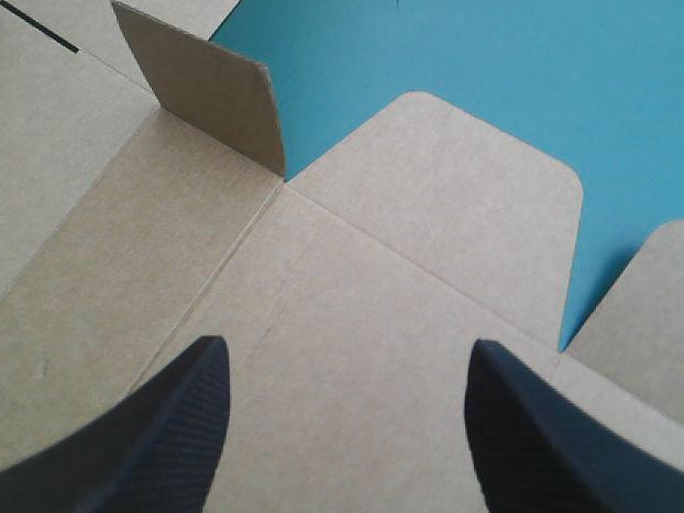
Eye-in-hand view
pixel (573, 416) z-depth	9cm
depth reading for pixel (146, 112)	34cm
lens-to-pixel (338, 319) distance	30cm
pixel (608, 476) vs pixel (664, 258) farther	pixel (664, 258)
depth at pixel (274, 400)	29cm
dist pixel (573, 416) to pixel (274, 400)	22cm
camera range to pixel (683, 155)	32cm
